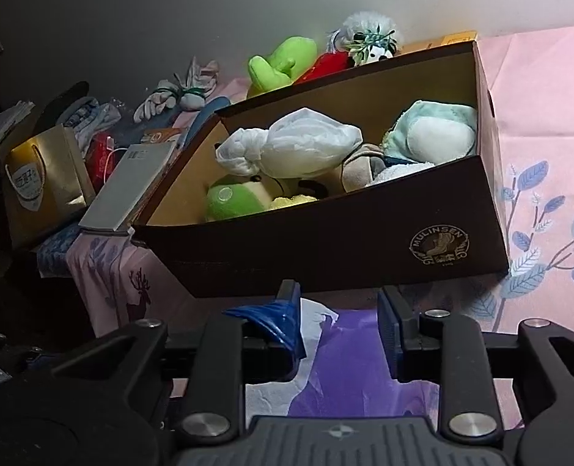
What's the depth of the surface at <311, 327> in this frame? Measure in inches.
Answer:
11 inches
If you measured from the camera, would the surface at <473, 135> or the surface at <22, 353> be closer?
Answer:
the surface at <22, 353>
How far from the camera would you say the surface at <193, 50> is? Measure in inches.
Answer:
38 inches
Please report the distance between the lens and the surface at <235, 305>. Measure in inches.
Answer:
18 inches
camera to the surface at <482, 102> distance pls
Measure in inches.
Answer:
12 inches
How far would I have to move to get from the surface at <473, 135> to the surface at <193, 50> in a straight line? Measure in inches.
Answer:
31 inches
So how far is the surface at <235, 305> from the surface at <482, 102>? Measure in inches.
Answer:
12 inches
